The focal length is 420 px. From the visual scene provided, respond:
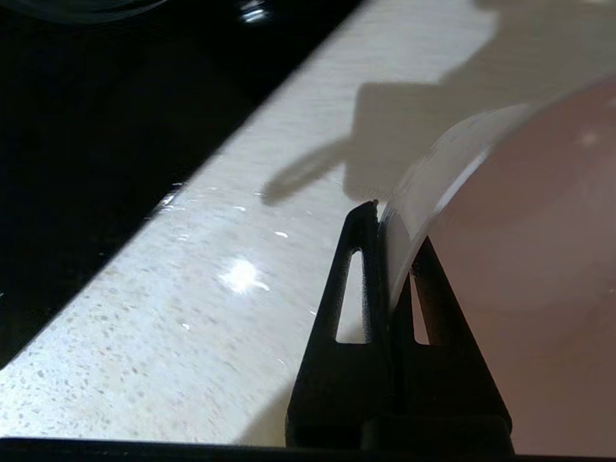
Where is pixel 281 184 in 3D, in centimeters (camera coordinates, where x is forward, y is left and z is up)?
(23.8, 1.4, 2.6)

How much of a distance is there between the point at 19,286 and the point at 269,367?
0.153 m

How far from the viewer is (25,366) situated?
0.266m

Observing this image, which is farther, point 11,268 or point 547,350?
point 11,268

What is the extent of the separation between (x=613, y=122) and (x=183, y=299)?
22.5cm

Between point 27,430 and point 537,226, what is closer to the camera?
point 537,226

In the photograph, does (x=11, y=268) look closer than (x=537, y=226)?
No

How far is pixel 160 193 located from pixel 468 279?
0.168 metres

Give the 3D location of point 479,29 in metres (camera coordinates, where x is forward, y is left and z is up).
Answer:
(0.212, -0.090, 0.105)

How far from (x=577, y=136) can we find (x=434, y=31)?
10.8 centimetres

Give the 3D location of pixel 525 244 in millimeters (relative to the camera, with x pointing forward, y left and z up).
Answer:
(158, -86, -5)

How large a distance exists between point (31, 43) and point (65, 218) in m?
0.092

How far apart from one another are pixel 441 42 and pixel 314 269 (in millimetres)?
142

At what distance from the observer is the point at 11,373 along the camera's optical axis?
26.7 cm

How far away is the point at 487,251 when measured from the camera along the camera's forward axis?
0.160m

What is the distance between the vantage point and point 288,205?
240 millimetres

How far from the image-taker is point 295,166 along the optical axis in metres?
0.236

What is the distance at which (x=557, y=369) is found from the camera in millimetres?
158

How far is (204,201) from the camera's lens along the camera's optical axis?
0.239 metres

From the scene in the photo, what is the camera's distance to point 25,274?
0.824 ft

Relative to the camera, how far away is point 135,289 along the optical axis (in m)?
0.250
